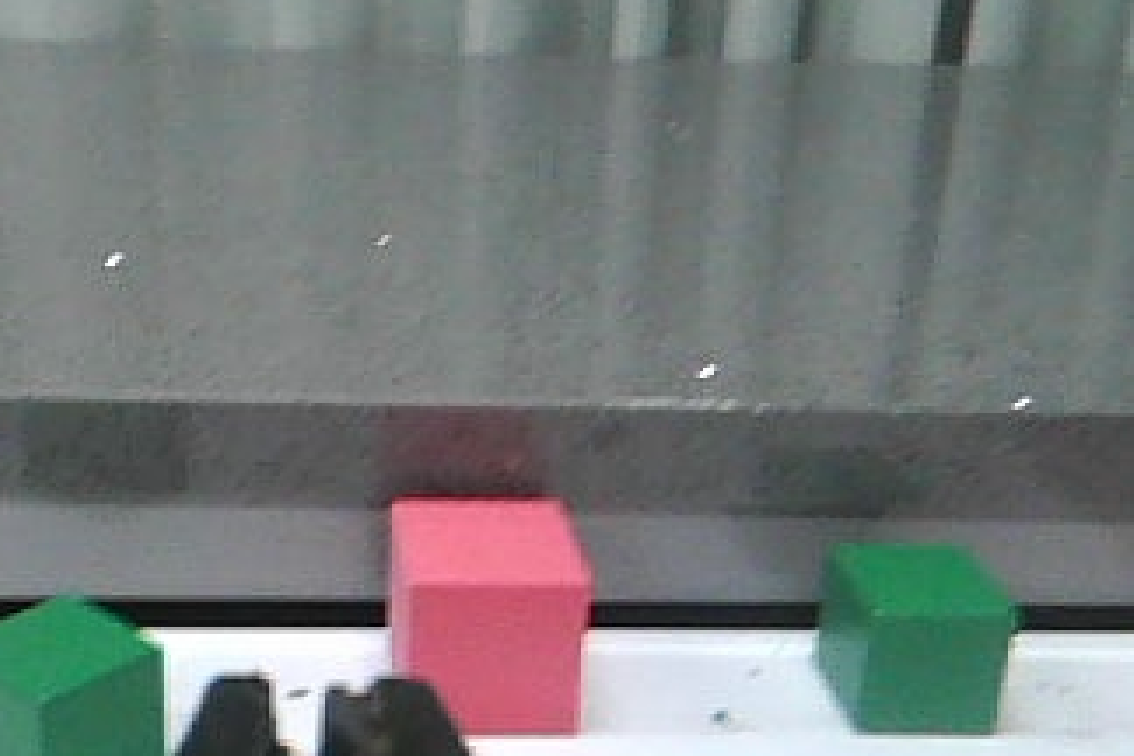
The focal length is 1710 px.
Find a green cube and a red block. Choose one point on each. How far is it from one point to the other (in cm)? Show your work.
Green cube: pixel (61, 687), depth ≈ 51.0 cm
Red block: pixel (488, 572), depth ≈ 56.0 cm
Offset in the image plane ≈ 13.5 cm
Depth offset = 56.0 - 51.0 = 5.0 cm
Straight-line distance = sqrt(offset in the image plane^2 + depth offset^2) = sqrt(13.5^2 + 5.0^2) = 14.4 cm
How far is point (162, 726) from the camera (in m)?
0.54
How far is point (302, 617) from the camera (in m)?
0.65
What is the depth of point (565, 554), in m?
0.57
